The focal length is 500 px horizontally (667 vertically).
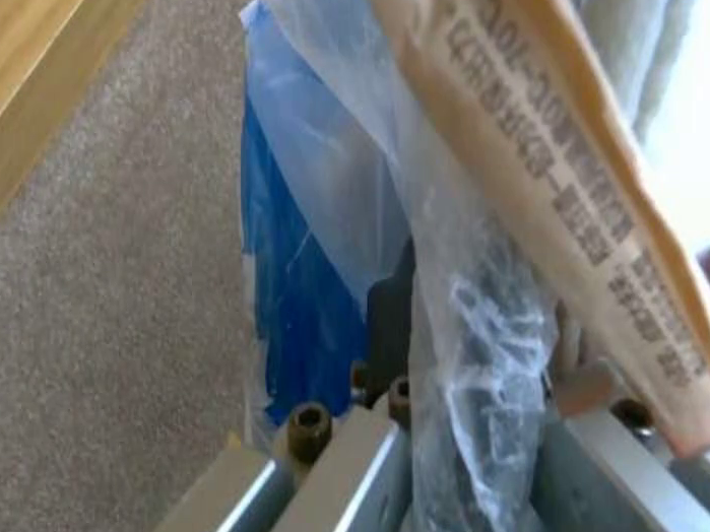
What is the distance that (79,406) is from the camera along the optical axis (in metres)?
0.394

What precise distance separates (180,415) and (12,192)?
18.0 centimetres

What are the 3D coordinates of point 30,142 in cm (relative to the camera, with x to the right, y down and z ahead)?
(-23.9, -6.8, 37.8)

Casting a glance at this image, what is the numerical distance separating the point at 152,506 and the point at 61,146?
9.04 inches

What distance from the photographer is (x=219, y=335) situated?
1.456ft

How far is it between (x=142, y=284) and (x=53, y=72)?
13.4cm

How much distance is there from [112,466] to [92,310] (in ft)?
0.309

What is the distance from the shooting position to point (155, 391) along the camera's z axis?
41.5cm

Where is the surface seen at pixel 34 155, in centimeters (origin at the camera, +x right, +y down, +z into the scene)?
(-24.7, -6.4, 39.5)

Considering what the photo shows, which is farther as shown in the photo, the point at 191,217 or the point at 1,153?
the point at 191,217

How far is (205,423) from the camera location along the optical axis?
0.429 metres

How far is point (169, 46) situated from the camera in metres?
0.452

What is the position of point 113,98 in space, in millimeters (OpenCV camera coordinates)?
(-203, -106, 430)

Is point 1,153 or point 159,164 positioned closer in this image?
point 1,153

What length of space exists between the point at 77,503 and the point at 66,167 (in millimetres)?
199

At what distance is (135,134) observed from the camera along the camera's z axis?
1.420ft

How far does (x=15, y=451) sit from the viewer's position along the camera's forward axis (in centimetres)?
37.7

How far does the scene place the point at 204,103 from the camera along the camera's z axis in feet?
1.498

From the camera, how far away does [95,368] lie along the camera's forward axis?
40.1cm

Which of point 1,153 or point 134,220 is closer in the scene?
point 1,153

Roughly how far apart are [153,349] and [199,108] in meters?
0.165
